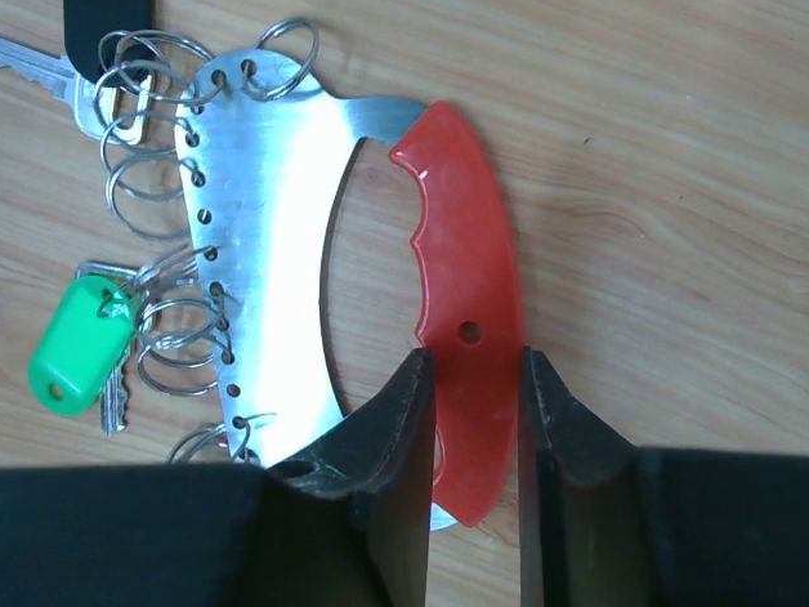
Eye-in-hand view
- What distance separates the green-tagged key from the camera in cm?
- approximately 15.7 centimetres
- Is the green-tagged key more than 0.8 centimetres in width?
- yes
